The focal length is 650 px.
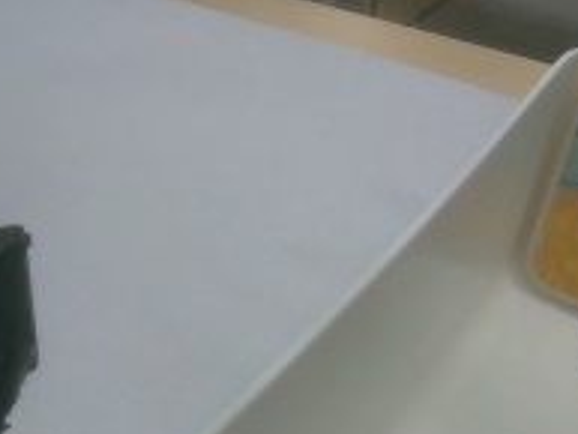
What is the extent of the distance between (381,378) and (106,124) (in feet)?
0.882

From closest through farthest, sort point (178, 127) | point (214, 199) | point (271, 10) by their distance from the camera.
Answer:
point (214, 199)
point (178, 127)
point (271, 10)

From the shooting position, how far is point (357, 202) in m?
0.339

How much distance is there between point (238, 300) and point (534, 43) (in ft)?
6.065

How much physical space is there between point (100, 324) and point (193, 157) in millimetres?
130

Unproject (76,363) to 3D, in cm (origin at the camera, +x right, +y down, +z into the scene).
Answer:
(-8.6, 6.0, 26.0)

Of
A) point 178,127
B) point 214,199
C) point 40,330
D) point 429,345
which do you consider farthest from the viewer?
point 178,127

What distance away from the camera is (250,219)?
32.9 cm

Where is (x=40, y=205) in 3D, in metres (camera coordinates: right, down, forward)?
(-0.133, -0.006, 0.341)

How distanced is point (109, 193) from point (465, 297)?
0.642 feet

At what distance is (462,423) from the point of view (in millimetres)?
237

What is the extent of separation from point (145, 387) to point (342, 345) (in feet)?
0.379

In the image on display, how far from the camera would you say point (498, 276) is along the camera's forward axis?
0.281 meters

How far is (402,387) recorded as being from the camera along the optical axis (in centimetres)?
22.4

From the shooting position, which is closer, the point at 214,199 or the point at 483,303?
the point at 483,303

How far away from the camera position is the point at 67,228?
325mm

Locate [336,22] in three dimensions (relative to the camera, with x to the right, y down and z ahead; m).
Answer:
(0.040, -0.166, 0.558)

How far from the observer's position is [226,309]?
11.11 inches

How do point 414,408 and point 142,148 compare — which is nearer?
point 414,408

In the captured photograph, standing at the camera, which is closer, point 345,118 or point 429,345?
point 429,345

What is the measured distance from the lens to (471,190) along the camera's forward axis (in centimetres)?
20.6

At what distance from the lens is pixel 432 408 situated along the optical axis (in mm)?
241

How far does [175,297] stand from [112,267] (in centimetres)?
3.8
